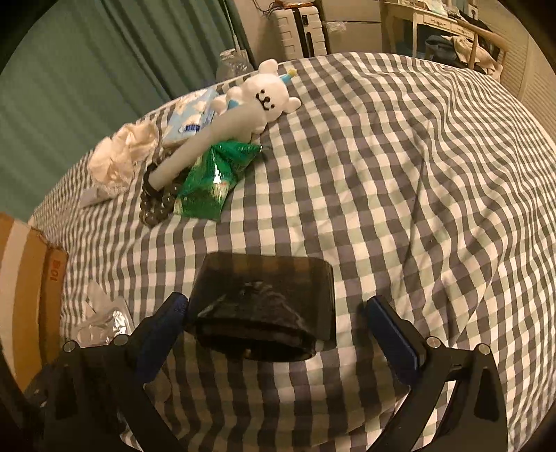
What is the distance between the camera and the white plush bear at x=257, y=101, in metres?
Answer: about 0.140 metres
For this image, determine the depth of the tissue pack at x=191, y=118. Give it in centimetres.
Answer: about 18.1 centimetres
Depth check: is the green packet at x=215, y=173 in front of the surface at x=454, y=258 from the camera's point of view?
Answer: no
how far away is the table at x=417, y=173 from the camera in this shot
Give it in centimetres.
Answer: about 12.2 centimetres
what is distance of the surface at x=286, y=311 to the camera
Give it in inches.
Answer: about 3.1 inches
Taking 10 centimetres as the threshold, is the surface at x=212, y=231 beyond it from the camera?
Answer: yes
